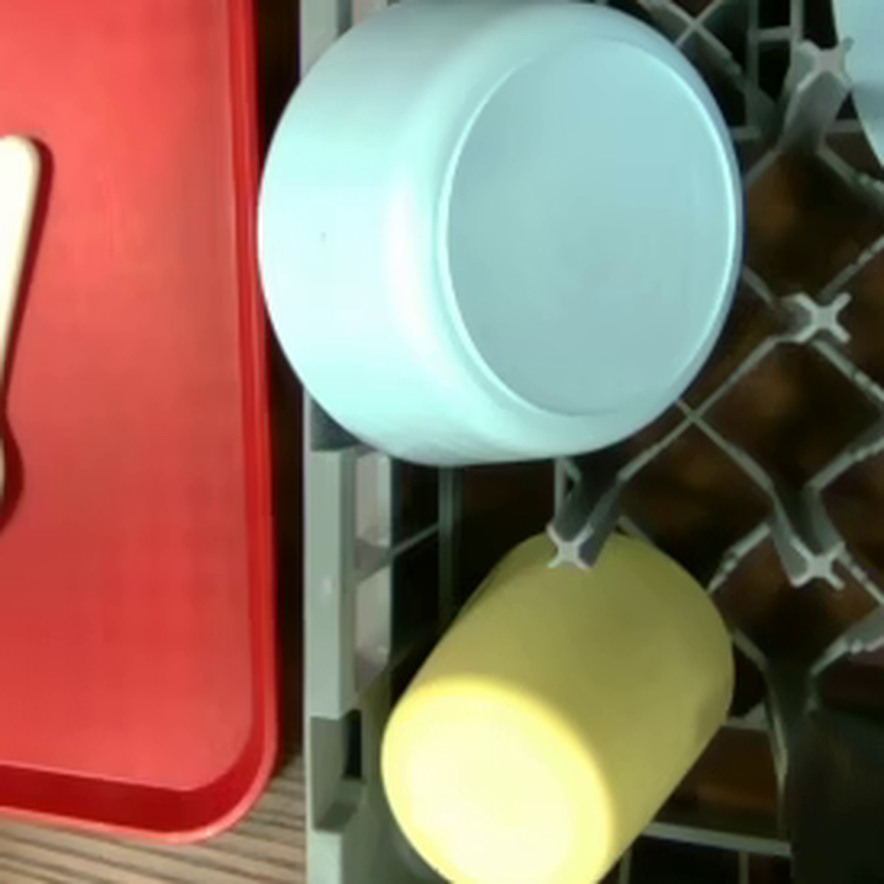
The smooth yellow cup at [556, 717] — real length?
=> 10.1 cm
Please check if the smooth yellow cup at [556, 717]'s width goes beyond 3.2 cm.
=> yes
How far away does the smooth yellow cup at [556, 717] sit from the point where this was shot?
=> 22.6 cm
